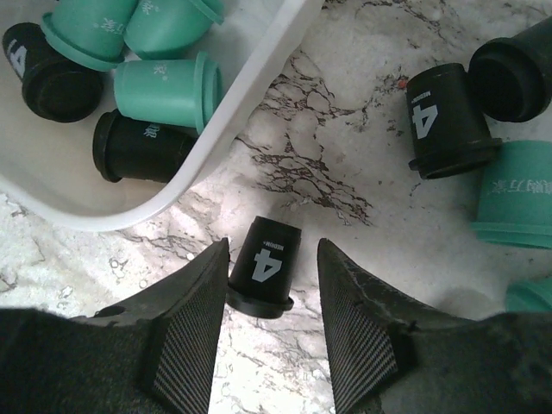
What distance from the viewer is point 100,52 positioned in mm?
154

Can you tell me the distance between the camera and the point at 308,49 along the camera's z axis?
16.7cm

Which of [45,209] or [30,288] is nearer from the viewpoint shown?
[45,209]

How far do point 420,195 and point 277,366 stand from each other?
121 millimetres

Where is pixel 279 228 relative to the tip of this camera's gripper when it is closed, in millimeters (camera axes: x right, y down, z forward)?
(6, -9, 7)

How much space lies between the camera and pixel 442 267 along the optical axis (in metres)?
0.170

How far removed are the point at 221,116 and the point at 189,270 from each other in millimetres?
50

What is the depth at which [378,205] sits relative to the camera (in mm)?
171

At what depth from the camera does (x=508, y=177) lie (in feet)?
0.452

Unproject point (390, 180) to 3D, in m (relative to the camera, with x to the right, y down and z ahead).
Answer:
(0.056, -0.014, 0.168)

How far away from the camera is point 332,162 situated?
0.171 m

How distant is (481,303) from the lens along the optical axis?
0.554 ft

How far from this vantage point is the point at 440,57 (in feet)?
0.520

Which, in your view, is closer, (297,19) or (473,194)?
(297,19)

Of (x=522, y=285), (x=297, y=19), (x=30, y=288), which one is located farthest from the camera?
(x=30, y=288)

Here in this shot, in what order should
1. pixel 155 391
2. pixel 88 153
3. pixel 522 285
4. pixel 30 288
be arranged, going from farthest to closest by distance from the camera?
pixel 30 288 → pixel 88 153 → pixel 522 285 → pixel 155 391

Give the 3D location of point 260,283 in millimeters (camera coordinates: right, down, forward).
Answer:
(-8, 33, 152)

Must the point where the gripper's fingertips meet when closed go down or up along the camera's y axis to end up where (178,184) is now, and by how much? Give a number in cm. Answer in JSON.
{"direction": "up", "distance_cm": 2.6}

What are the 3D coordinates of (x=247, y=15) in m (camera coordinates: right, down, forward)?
(-0.015, -0.095, 0.165)

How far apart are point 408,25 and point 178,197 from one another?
0.438 feet

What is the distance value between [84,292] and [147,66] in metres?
0.139

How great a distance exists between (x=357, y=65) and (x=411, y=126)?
0.137ft

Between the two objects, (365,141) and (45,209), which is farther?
(365,141)

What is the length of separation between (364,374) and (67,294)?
0.644ft

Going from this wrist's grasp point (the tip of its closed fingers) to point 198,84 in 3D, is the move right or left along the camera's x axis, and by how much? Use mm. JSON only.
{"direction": "left", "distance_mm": 27}

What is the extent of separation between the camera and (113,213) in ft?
0.408

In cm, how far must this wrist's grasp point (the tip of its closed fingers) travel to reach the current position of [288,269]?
1.7
